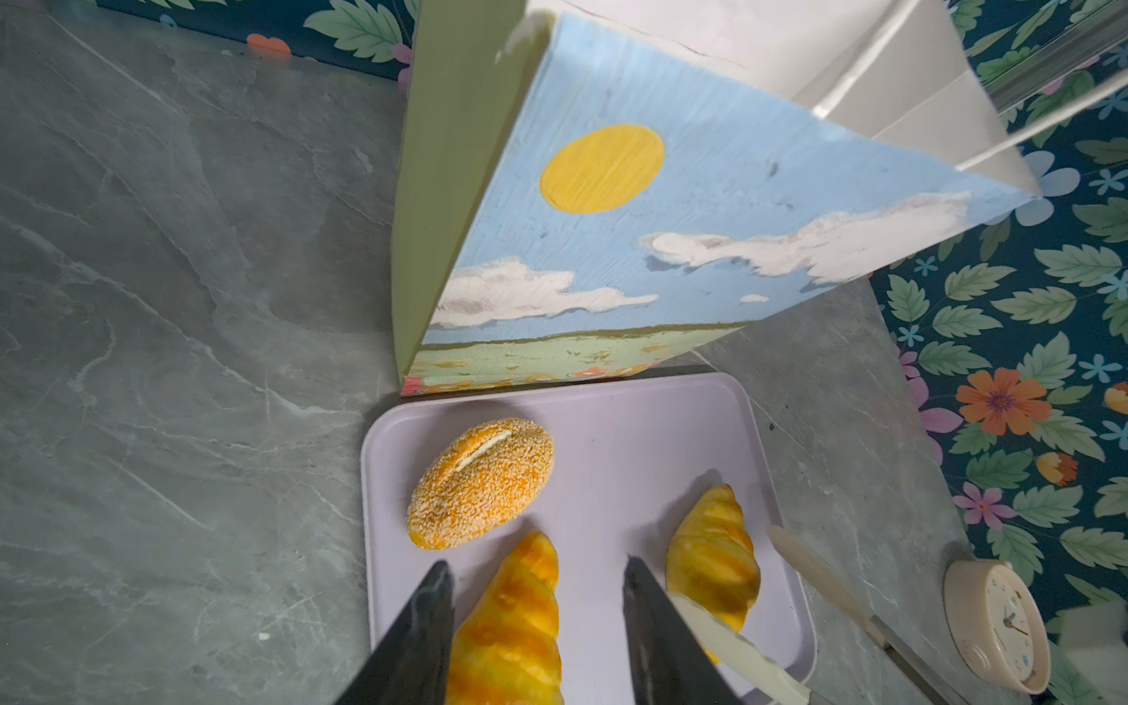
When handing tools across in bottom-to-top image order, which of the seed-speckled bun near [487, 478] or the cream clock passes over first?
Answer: The cream clock.
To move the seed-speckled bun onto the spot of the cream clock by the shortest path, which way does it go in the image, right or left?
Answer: Right.
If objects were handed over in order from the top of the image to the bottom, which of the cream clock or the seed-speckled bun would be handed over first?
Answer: The seed-speckled bun.
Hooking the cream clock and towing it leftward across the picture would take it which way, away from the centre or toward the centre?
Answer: Toward the centre.
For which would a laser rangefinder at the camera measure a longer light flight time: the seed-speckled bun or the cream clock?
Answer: The cream clock.
